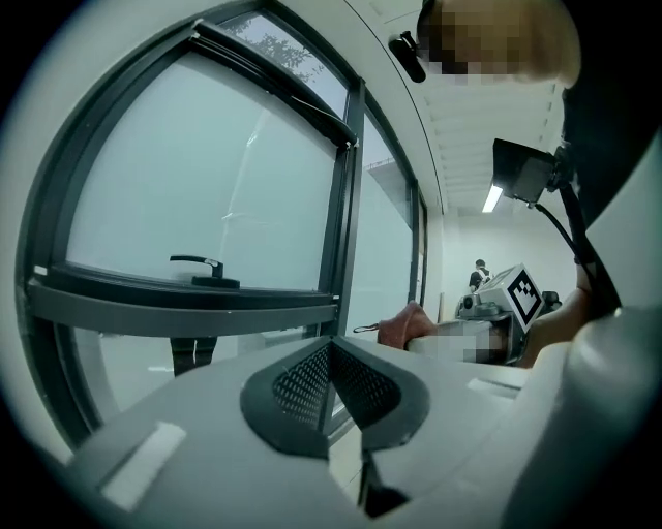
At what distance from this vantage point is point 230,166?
337 mm

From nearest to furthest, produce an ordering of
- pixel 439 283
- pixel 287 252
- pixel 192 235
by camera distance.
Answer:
pixel 192 235, pixel 287 252, pixel 439 283

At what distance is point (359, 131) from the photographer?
26.33 inches

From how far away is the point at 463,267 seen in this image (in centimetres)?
245.5

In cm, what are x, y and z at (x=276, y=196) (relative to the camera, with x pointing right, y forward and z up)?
(-16.8, 45.4, 20.2)

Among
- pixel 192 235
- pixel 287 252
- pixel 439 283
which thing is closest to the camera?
pixel 192 235

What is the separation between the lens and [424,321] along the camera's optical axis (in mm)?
173

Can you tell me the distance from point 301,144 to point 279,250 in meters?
0.408

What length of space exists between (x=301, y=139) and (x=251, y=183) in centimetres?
28.4

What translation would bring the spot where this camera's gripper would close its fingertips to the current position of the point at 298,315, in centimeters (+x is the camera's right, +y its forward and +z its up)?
(-10.9, 36.1, -11.6)

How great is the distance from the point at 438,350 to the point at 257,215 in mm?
482

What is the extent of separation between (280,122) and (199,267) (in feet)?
1.732

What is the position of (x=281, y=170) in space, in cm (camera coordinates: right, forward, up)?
(-15.9, 45.7, 29.6)

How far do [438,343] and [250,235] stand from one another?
45.8 cm

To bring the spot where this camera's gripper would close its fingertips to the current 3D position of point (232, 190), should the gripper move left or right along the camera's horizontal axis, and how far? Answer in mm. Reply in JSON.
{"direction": "left", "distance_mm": 267}

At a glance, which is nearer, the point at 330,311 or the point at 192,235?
the point at 192,235

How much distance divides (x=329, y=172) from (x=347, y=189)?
110 millimetres

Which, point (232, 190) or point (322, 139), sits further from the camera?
point (322, 139)

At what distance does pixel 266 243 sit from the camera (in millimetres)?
444

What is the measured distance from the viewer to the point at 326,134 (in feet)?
1.942

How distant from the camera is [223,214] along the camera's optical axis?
13.56 inches

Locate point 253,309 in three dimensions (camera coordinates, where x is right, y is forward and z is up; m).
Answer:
(-0.193, 0.362, -0.120)

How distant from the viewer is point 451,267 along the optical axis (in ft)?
8.312

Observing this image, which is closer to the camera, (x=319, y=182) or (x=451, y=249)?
(x=319, y=182)

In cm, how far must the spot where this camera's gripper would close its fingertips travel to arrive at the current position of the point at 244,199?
42.7

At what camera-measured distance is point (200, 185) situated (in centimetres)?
29.0

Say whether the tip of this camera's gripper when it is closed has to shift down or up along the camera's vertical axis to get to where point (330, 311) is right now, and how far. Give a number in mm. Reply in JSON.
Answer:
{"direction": "down", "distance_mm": 141}
